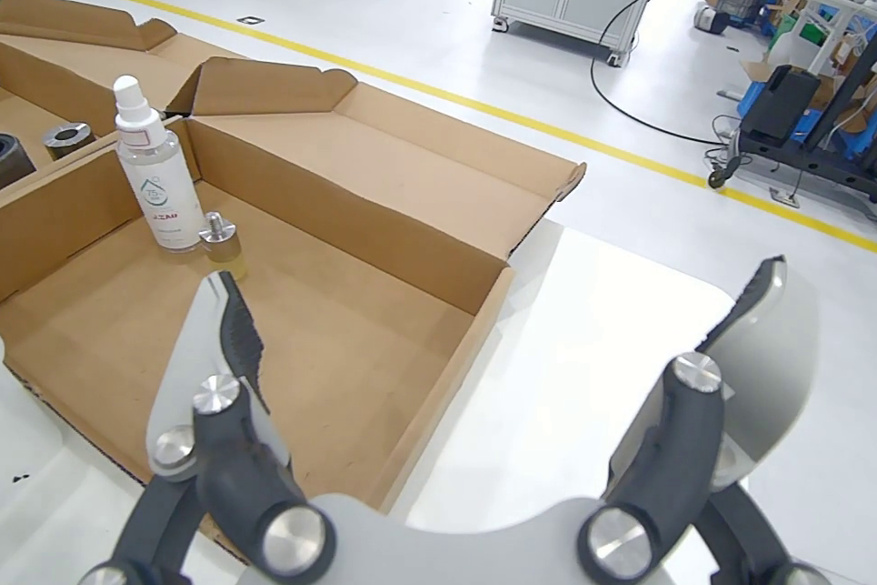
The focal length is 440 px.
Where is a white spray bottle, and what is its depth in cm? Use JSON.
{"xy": [147, 163], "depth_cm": 30.0}
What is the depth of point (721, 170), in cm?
173.1
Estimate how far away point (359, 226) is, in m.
0.36
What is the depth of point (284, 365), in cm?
30.4
